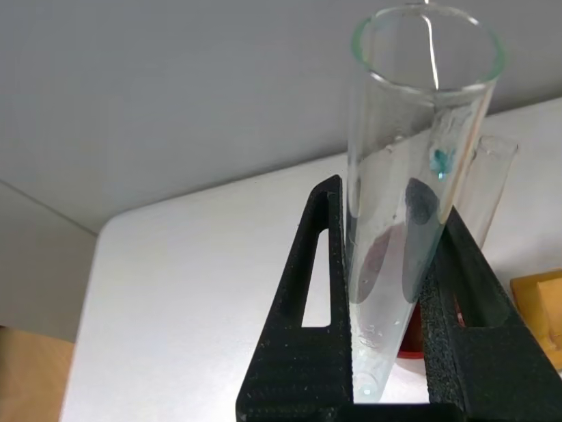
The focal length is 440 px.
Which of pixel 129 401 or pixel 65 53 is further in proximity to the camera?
pixel 129 401

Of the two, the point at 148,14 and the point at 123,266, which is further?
the point at 123,266

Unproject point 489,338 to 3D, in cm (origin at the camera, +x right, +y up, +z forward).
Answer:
(3.7, -2.2, 7.4)

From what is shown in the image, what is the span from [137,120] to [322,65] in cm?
16.4

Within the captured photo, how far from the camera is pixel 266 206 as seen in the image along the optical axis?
0.43m

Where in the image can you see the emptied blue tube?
(414,168)

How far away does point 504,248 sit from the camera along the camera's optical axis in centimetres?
31.6

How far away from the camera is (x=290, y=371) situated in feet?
0.24

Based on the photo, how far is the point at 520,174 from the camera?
337 millimetres

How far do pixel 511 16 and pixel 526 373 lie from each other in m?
0.32

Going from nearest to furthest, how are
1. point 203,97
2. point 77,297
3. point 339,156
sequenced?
point 203,97
point 339,156
point 77,297

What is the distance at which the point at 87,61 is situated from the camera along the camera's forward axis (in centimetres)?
33.5

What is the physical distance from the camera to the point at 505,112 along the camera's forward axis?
36.7 centimetres

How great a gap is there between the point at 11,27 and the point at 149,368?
0.918 ft

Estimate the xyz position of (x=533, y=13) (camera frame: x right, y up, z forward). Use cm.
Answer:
(18.5, 14.5, 29.8)

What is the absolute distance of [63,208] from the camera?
50.0 cm

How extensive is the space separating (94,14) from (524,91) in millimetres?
340

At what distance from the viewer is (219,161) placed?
438mm
